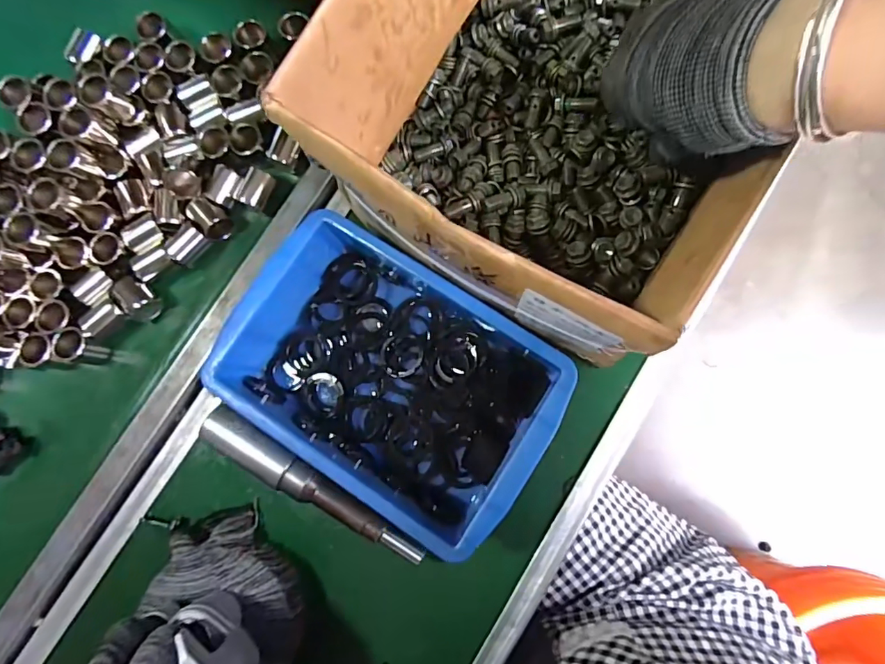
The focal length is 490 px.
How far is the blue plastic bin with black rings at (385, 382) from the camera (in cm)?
32.7
